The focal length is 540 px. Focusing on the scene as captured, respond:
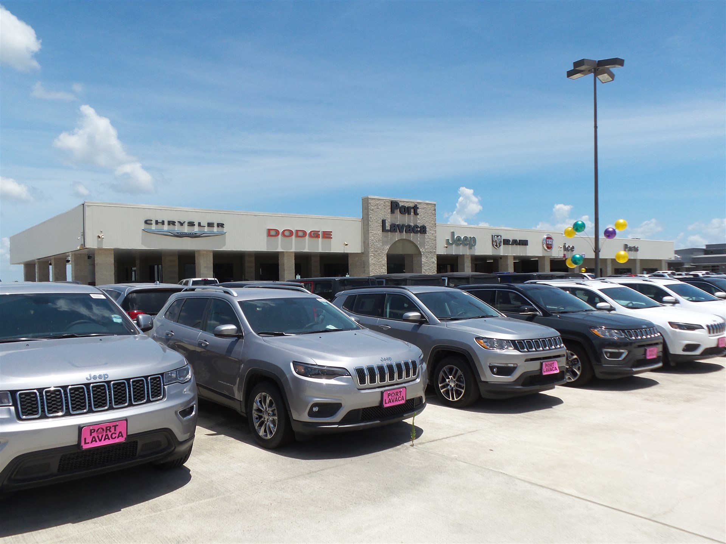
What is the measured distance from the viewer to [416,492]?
455 cm

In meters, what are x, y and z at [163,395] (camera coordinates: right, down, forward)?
(-1.61, 1.00, 4.39)

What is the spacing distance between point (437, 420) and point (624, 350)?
12.0ft

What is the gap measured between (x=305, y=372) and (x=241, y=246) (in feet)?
94.8

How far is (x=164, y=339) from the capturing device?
7594 millimetres

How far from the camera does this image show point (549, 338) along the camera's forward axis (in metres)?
7.61

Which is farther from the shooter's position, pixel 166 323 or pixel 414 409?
pixel 166 323

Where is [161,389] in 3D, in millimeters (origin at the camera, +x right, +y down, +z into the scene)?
(-1632, 951, 4395)

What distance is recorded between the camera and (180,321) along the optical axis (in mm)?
7496

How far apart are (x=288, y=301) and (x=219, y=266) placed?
130 feet

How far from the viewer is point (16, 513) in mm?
4125

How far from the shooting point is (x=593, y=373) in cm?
880

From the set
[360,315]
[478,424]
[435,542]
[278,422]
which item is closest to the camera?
[435,542]

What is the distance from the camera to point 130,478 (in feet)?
15.9

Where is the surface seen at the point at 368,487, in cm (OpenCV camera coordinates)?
(5, 185, 464)

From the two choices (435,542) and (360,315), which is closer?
(435,542)

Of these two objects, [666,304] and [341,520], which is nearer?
[341,520]

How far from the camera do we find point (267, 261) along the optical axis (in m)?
44.4

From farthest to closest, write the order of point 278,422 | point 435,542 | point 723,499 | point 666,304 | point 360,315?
point 666,304, point 360,315, point 278,422, point 723,499, point 435,542

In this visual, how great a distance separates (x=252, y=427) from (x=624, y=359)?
19.4ft

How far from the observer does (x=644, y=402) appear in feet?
25.6

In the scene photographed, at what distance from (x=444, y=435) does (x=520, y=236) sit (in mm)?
42785

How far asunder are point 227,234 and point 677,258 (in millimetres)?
54834
